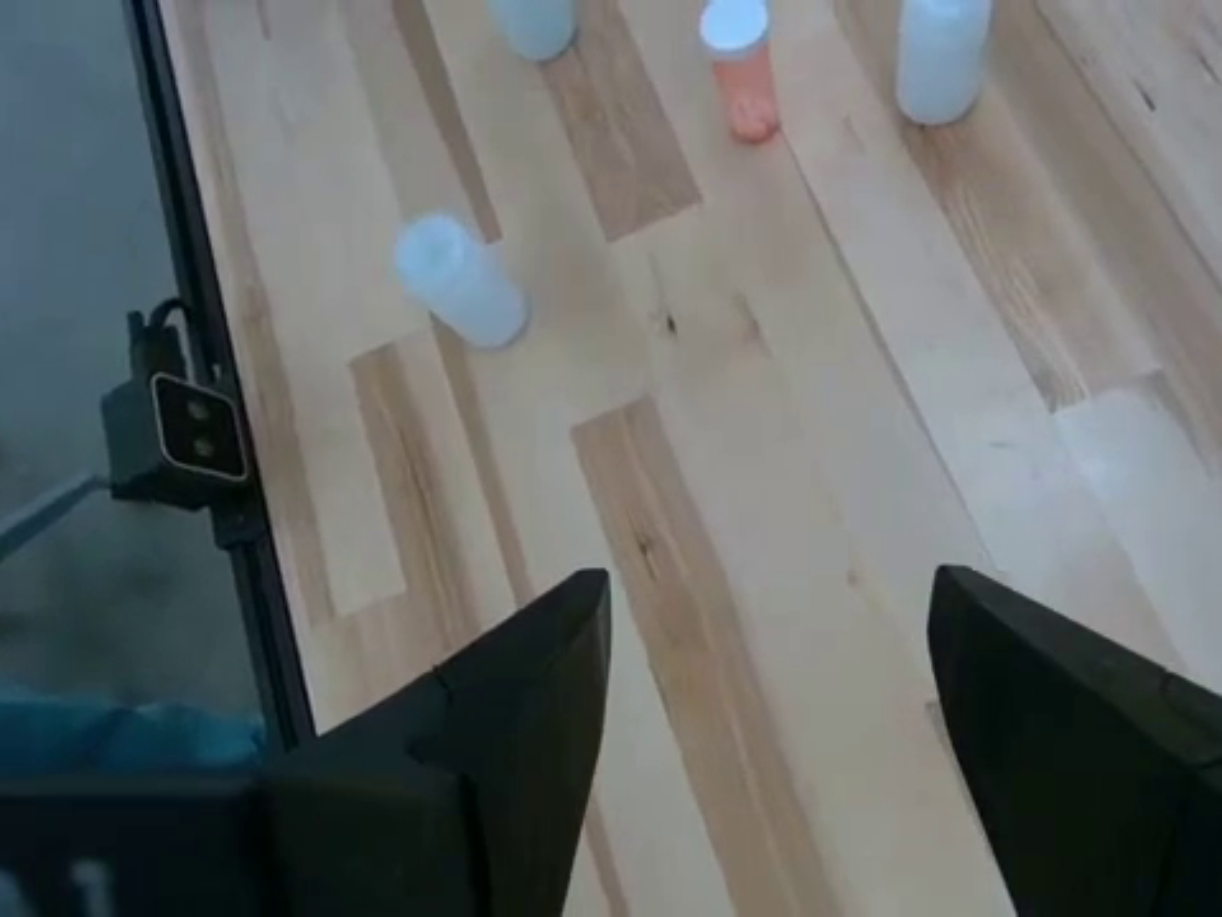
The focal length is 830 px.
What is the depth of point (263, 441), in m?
0.377
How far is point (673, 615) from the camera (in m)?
0.320
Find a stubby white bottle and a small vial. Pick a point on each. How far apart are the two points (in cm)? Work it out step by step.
Stubby white bottle: pixel (933, 62), depth: about 31.4 cm
Small vial: pixel (451, 276), depth: about 31.0 cm
Offset across the image: about 20.1 cm
Depth offset = 31.4 - 31.0 = 0.4 cm
Straight-line distance = sqrt(offset across the image^2 + depth offset^2) = sqrt(20.1^2 + 0.4^2) = 20.1 cm
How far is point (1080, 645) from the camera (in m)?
0.080
